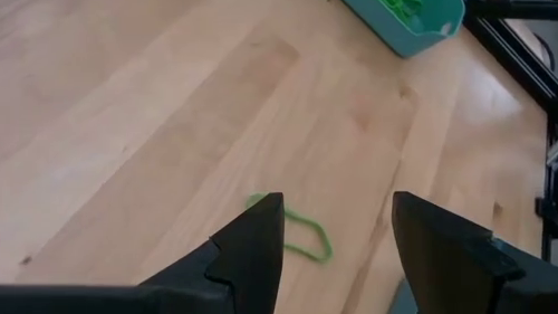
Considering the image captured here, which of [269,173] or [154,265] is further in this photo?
[269,173]

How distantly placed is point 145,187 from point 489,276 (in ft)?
0.707

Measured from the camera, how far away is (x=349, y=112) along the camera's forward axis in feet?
1.131

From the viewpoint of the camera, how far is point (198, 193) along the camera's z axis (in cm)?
25.1

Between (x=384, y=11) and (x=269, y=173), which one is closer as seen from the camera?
(x=269, y=173)

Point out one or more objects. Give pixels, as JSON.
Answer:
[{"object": "teal-green basket", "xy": [396, 1]}, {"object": "single green rubber band", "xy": [319, 230]}]

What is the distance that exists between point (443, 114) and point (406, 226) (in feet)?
1.210

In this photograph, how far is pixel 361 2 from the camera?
0.383 m

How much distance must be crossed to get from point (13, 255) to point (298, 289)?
170 millimetres

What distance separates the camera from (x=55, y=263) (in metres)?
0.203

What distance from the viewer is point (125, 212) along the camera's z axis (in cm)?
22.7

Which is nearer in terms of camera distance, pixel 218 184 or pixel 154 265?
pixel 154 265

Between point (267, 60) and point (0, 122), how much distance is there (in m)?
0.193

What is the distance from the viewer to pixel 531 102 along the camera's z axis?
54.0 cm

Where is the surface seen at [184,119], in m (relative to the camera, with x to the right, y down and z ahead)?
(-0.067, -0.027, 0.265)

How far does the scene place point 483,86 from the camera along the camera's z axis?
1.588 ft

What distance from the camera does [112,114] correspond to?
243mm

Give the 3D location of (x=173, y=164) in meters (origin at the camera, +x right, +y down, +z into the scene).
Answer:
(-0.071, 0.005, 0.250)
